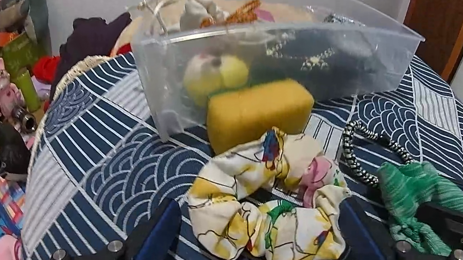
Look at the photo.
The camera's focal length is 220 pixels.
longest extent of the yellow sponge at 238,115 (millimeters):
68
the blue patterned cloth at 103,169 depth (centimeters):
13
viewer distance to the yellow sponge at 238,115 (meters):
0.12
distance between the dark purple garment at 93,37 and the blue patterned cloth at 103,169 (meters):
0.61
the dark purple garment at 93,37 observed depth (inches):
19
